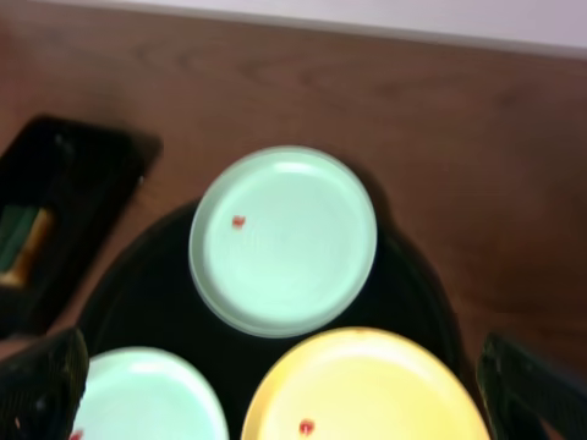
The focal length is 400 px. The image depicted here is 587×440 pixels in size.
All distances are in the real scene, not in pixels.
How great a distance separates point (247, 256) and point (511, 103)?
334 millimetres

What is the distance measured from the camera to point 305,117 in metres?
0.485

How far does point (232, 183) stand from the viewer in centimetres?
41.9

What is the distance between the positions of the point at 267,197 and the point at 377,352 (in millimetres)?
186

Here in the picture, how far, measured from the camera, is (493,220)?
390 millimetres

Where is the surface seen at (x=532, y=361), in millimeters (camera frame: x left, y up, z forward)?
(-47, -28, 79)

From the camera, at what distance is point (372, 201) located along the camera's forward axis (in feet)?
1.384

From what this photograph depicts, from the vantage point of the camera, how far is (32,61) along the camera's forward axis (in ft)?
2.106

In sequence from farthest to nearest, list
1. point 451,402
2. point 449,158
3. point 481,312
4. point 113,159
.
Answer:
point 113,159 → point 449,158 → point 481,312 → point 451,402

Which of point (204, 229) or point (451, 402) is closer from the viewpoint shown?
point (451, 402)

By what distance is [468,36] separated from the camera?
480mm

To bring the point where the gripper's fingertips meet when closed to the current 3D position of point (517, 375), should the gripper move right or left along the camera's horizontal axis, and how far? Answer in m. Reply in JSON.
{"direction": "right", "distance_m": 0.050}

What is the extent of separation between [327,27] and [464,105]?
0.216 meters

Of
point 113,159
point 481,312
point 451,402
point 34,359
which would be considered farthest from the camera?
point 113,159

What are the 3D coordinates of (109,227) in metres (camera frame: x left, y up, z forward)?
(0.219, -0.009, 0.463)

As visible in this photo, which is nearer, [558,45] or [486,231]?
[486,231]

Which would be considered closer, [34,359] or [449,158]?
[34,359]

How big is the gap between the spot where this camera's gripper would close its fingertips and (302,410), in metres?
0.271

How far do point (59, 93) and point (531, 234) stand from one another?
655 mm

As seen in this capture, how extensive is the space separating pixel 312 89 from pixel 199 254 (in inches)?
10.01

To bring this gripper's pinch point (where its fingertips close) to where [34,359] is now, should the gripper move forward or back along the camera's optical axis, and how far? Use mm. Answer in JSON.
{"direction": "back", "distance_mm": 20}

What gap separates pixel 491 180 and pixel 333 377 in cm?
25.0

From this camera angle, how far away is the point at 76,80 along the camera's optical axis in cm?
59.9

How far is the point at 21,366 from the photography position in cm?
7.1

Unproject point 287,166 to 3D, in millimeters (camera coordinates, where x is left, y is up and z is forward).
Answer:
(6, 56, 417)

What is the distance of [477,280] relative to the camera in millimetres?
367

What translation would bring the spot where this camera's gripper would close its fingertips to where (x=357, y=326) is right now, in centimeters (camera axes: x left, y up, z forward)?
(-6.2, -6.3, 26.8)
